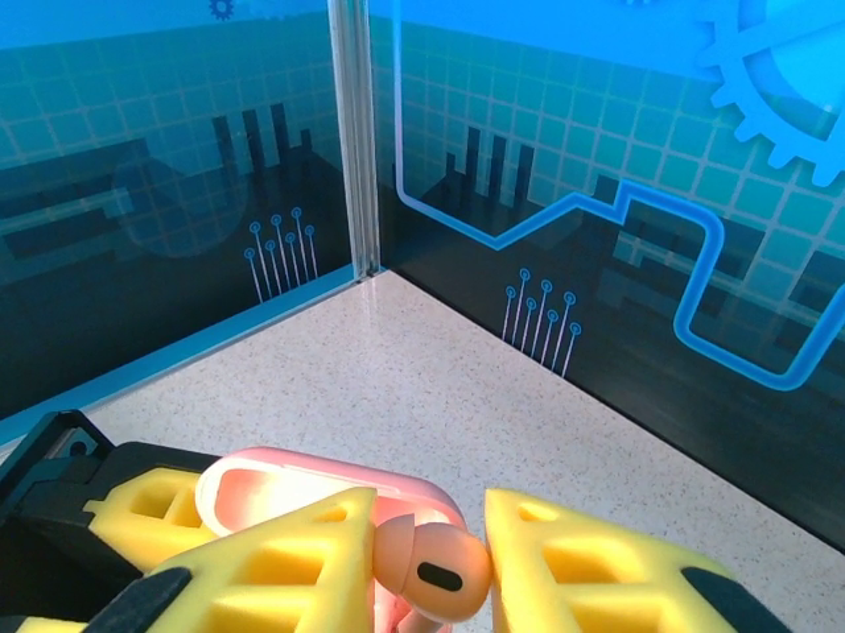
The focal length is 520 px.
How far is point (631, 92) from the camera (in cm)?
50.0
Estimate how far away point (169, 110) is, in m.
0.639
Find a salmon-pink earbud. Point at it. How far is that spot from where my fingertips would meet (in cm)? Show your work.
Where the fingertips would meet: pixel (432, 513), depth ≈ 9.3 cm
Salmon-pink earbud: pixel (436, 566), depth ≈ 8.2 cm
Ahead = object depth - fingertip depth = 8.2 - 9.3 = -1.1 cm
Right of the fingertips ≈ 0.1 cm
Down from the fingertips ≈ 0.4 cm
Distance = √(ahead² + right² + down²) = √((-1.1)² + 0.1² + 0.4²) = 1.2 cm
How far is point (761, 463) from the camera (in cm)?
55.9
